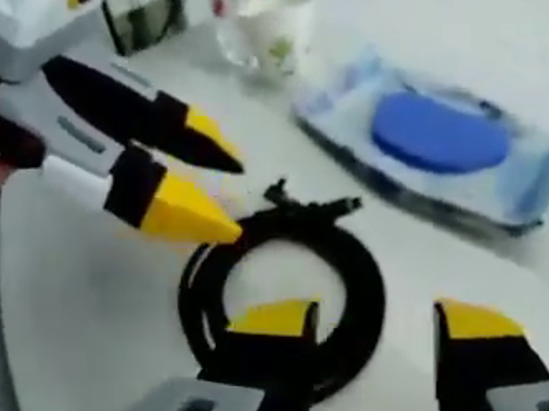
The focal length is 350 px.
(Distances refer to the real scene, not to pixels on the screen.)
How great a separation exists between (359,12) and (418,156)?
0.362 metres

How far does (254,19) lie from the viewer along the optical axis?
28.0 centimetres

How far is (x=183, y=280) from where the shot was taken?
19.5 centimetres

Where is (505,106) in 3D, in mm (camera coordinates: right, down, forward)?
(196, -82, 246)

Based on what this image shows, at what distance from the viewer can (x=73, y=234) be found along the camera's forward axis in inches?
10.18

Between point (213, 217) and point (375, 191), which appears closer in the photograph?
point (213, 217)

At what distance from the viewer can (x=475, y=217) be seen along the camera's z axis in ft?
0.558

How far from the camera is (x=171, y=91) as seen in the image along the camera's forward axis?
1.271 feet

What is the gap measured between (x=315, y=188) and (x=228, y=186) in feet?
0.213

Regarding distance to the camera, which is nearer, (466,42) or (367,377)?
(367,377)

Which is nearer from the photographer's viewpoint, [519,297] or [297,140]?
[519,297]

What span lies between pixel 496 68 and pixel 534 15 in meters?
0.242

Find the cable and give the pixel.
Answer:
(304, 224)

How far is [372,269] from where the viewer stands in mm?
175

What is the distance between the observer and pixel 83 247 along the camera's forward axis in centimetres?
24.6

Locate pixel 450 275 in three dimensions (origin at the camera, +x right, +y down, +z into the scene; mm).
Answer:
(90, 40, 168)

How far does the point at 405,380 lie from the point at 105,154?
0.536 ft

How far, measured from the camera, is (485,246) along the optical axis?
17.2cm
